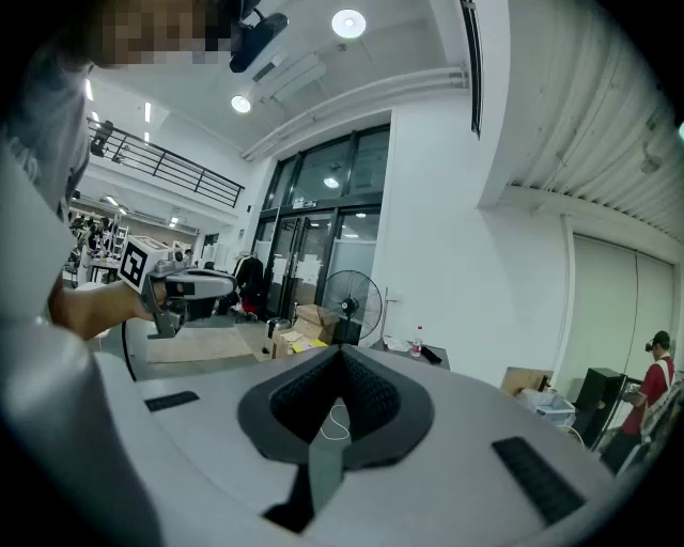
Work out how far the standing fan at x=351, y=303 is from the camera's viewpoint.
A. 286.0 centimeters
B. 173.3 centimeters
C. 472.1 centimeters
B.
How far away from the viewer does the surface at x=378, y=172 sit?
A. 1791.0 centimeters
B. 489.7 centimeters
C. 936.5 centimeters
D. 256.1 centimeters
D.
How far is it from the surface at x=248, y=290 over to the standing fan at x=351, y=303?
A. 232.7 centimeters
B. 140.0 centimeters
A.
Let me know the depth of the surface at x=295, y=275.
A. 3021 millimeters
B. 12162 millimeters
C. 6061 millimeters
A.
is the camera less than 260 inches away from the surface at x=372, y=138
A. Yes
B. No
A.
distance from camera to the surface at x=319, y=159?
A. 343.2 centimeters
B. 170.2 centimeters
A.
